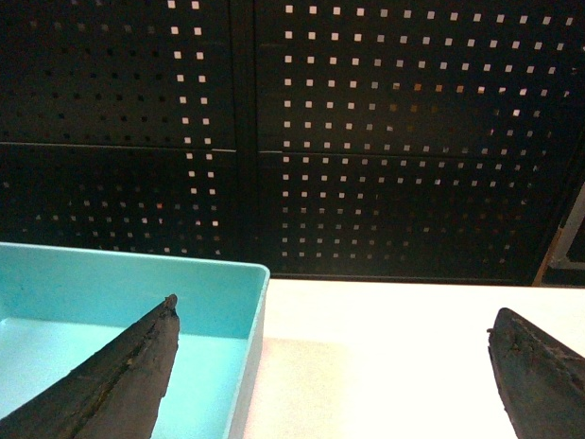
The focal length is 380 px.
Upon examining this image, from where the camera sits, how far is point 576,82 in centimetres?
65.0

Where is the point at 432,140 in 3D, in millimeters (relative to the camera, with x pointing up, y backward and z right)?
(147, -700, 260)

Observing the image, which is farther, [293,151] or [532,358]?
[293,151]

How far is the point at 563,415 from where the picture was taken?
72 mm

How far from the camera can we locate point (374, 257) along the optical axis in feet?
2.715

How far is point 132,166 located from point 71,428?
740mm

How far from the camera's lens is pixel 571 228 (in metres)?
0.769

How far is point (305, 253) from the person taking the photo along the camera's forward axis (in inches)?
32.43

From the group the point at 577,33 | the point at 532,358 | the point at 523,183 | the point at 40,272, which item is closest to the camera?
the point at 532,358

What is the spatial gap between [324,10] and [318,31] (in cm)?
3.1

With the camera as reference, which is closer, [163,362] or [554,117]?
[163,362]

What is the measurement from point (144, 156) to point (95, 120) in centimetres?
10.0

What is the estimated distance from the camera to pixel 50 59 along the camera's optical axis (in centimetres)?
64.2

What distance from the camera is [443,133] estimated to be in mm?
695

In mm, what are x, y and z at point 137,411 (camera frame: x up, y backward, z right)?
(-41, -80, -33)

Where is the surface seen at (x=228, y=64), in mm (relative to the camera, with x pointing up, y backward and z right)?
(256, -634, -106)

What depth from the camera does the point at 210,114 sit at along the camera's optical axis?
0.677 m

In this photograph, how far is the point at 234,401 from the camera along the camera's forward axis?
9.71 inches

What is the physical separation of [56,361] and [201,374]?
153mm

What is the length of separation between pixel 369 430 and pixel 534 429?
0.956 feet

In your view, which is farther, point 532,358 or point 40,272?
point 40,272

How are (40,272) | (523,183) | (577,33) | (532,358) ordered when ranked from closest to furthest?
(532,358) < (40,272) < (577,33) < (523,183)

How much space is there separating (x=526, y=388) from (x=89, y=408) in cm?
8.9
